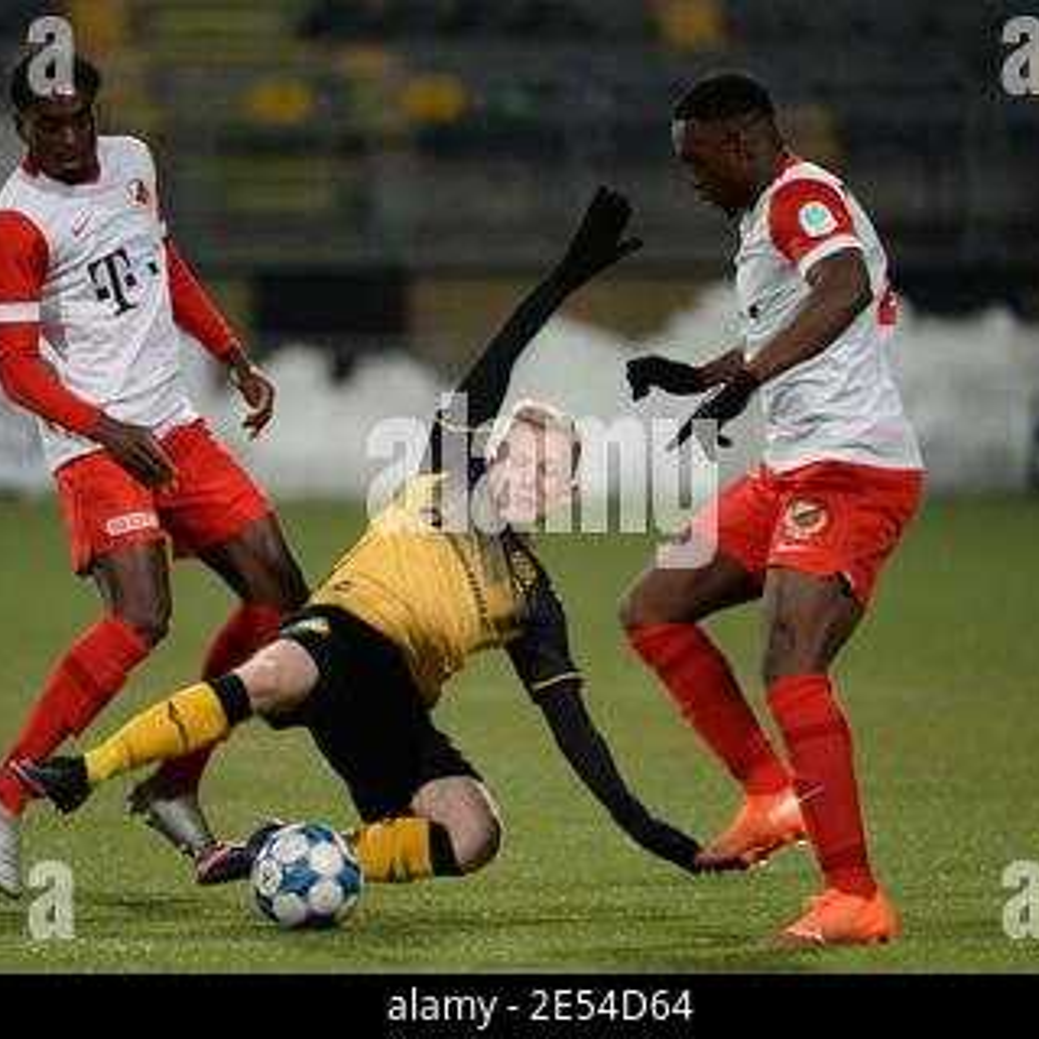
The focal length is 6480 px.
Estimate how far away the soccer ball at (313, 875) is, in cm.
1553.1
